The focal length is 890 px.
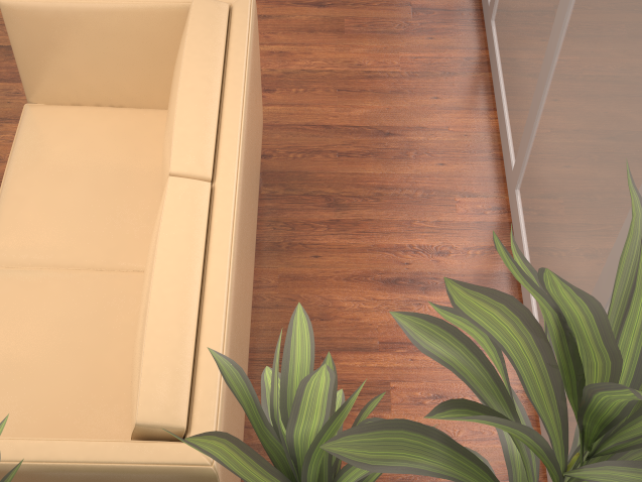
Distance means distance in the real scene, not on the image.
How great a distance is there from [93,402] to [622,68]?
1.70 metres

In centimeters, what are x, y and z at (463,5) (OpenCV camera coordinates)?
(68, -111, 444)

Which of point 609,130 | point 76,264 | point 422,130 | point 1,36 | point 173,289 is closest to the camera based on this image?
point 173,289

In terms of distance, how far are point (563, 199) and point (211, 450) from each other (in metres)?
1.81

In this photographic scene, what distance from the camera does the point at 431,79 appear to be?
4098 mm

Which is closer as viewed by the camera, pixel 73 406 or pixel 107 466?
pixel 107 466

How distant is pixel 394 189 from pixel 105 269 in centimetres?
130

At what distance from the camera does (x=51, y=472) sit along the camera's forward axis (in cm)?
202

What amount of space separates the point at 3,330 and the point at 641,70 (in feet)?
6.29

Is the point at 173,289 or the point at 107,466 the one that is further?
the point at 173,289

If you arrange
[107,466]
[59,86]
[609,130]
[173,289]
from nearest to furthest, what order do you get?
[107,466]
[173,289]
[609,130]
[59,86]

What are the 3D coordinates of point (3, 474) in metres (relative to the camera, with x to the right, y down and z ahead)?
(-0.75, 0.54, 2.03)

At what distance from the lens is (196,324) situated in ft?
7.35

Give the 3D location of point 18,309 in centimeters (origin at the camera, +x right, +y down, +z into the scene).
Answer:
(-93, 21, 274)

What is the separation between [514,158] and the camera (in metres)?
3.58

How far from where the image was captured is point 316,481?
1.47 meters

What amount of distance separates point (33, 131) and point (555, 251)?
6.10ft

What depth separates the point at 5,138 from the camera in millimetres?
3817

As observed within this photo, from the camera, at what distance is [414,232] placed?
139 inches

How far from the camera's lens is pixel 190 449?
6.68 ft

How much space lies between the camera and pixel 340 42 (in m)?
4.25

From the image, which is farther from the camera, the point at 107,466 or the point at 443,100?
the point at 443,100

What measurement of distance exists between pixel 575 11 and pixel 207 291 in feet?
4.71
